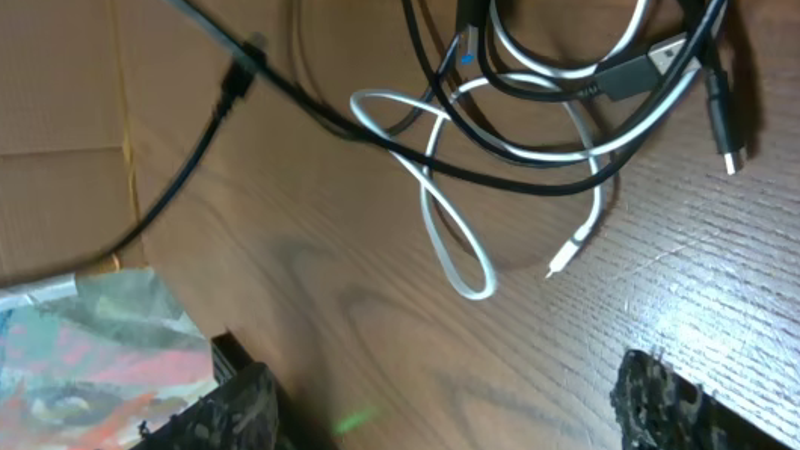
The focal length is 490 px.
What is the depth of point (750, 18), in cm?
14.9
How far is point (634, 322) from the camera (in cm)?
19.8
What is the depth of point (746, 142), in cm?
15.7
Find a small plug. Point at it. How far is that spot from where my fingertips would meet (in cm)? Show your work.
Where the fingertips would meet: pixel (432, 408), depth ≈ 9.5 cm
Small plug: pixel (717, 82), depth ≈ 15.3 cm
Ahead = object depth - fingertip depth = 15.3 - 9.5 = 5.8 cm
Right of the fingertips ≈ 9.0 cm
Down from the fingertips ≈ -8.1 cm
Total distance = sqrt(ahead^2 + right^2 + down^2) = sqrt(5.8^2 + 9.0^2 + (-8.1)^2) = 13.4 cm
